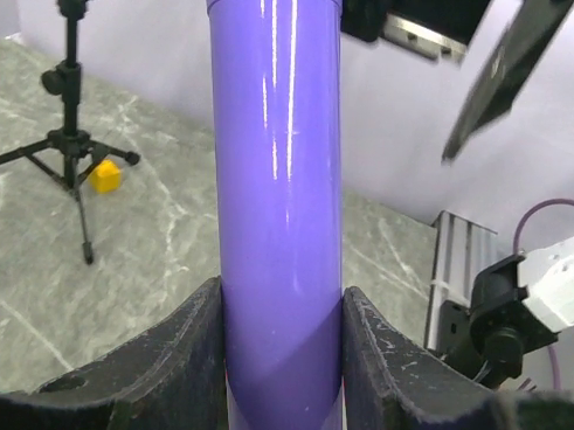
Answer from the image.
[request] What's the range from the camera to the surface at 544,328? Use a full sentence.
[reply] The z-distance from the camera to the surface at 544,328 is 43.5 centimetres.
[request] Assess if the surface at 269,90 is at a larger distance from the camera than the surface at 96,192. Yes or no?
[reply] no
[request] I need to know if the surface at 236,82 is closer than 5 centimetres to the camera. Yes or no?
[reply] no
